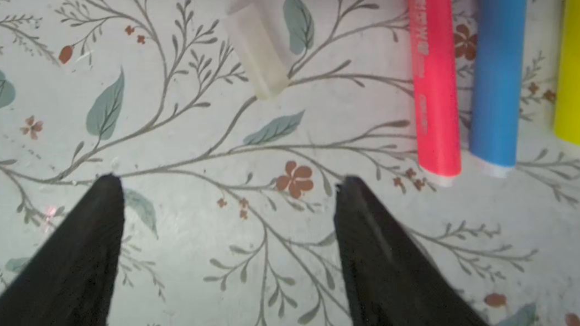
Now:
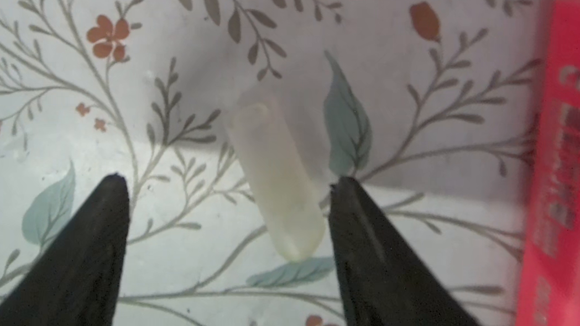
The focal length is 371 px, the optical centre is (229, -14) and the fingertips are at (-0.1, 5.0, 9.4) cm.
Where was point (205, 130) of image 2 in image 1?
[210, 34]
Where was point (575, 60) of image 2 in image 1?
out of view
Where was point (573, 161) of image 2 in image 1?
[423, 15]
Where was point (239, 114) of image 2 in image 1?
[231, 20]
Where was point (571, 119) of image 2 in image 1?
out of view
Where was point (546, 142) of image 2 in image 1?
[411, 8]
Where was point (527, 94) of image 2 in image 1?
out of view
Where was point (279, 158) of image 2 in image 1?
[258, 47]
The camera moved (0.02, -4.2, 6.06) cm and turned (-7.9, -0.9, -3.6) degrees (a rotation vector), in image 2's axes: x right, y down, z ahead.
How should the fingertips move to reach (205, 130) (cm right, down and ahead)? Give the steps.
Same point in image 1: (210, 34)
Lens distortion: small
Corrected for the turn = (210, 34) rotated by (7.9, 0.9, 3.6) degrees = (215, -18)
Parallax in y = -18 - 130 = -148 px
Pixels from centre = -18 - (-14) = -4 px
Depth = (focal length · move down - pixels from centre · move ahead) / parallax = (371 · (-4.2) - (-4) · 6.06) / (-148) = (-1558.2 - (-24.24)) / (-148) = -1533.96 / (-148) = 10.4 cm
Right of the camera ≈ -0.7 cm
Down from the camera ≈ 3.8 cm
From the fingertips = (right, down, depth) - fingertips = (-0.7, 3.8, 10.4) - (-0.1, 5.0, 9.4) = (-0.6, -1.2, 1.0) cm
Is that point where the fingertips would close? maybe
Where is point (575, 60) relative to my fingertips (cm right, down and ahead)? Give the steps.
Same point in image 1: out of view, so can't triangulate
Depth by eye ≈ 8.1 cm
Right of the camera = (x - centre x) · depth / focal length = (575 - 229) · 8.1 / 371 = 7.6 cm
Down from the camera = (y - centre y) · depth / focal length = (60 - (-14)) · 8.1 / 371 = 1.6 cm
From the fingertips = (right, down, depth) - fingertips = (7.6, 1.6, 8.1) - (-0.1, 5.0, 9.4) = (7.7, -3.4, -1.3) cm
Is that point where the fingertips would close? no
